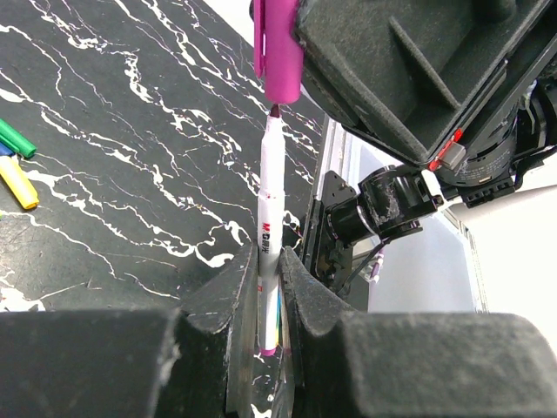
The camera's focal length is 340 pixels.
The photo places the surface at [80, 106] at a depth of 319 millimeters.
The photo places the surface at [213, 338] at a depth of 51 millimeters.
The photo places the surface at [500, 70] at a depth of 130 millimeters.
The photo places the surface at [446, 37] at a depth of 124 millimeters.
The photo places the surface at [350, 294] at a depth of 474 millimeters.
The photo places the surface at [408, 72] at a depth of 120 millimeters.
